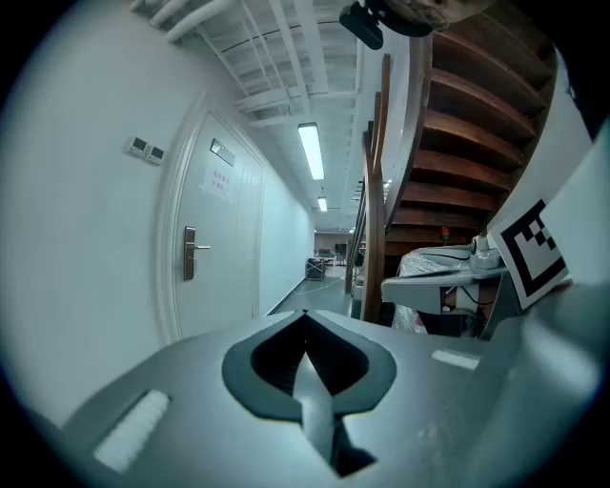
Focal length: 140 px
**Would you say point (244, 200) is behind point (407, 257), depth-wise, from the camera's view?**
Yes.

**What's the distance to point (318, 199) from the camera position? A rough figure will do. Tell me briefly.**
Point (318, 199) has a depth from the camera of 3.3 m.

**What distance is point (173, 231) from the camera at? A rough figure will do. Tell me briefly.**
Point (173, 231) sits 0.6 m from the camera.

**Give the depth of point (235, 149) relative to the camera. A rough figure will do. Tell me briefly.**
Point (235, 149) appears at a camera distance of 1.1 m.

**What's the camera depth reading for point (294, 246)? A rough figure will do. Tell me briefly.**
Point (294, 246) is at a depth of 3.1 m.

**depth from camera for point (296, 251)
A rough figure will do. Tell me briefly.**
Along the camera's viewing axis, point (296, 251) is 3.3 m out.

